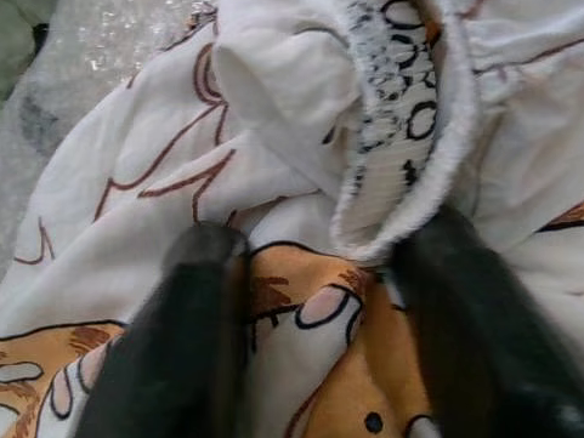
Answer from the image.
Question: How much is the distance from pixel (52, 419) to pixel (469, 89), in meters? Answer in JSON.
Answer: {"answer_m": 0.095}

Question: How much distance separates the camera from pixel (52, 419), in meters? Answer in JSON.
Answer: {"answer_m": 0.094}

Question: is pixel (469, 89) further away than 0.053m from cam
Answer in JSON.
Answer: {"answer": true}

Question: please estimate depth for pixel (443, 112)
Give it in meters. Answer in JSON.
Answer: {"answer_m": 0.079}

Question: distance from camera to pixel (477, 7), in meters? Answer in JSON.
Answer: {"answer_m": 0.074}

